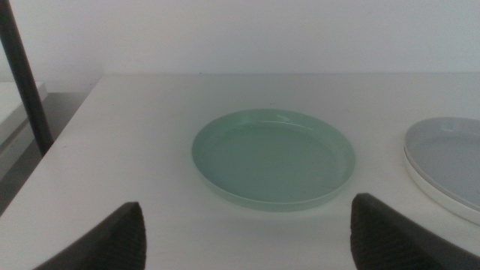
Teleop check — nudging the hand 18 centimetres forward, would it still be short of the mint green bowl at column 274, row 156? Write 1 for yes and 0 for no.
1
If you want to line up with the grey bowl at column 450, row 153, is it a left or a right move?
right
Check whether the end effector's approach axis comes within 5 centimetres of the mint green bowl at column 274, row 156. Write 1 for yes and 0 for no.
0
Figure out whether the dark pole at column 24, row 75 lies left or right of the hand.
left
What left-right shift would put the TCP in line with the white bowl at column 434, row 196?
right: 19.4 centimetres
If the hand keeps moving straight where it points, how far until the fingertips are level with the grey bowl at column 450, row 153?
roughly 28.4 centimetres
